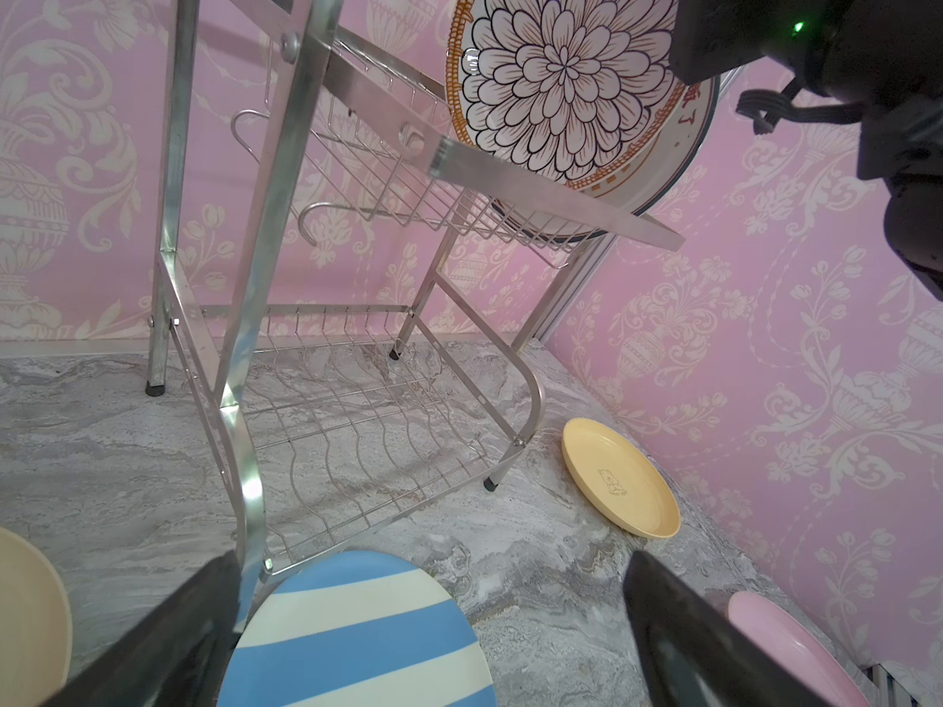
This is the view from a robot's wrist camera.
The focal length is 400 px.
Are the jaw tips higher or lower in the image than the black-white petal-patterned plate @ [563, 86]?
lower
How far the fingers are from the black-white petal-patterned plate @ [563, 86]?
38.2 cm
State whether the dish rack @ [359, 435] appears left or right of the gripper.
left
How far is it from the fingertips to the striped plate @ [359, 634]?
27.7 cm
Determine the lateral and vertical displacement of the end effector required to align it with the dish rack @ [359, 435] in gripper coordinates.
8.0 cm left, then 20.9 cm down
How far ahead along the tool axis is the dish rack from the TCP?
31.3 cm
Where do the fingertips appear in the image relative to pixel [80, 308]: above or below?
below
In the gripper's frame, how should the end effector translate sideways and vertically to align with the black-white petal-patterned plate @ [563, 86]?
12.0 cm right, then 12.2 cm up
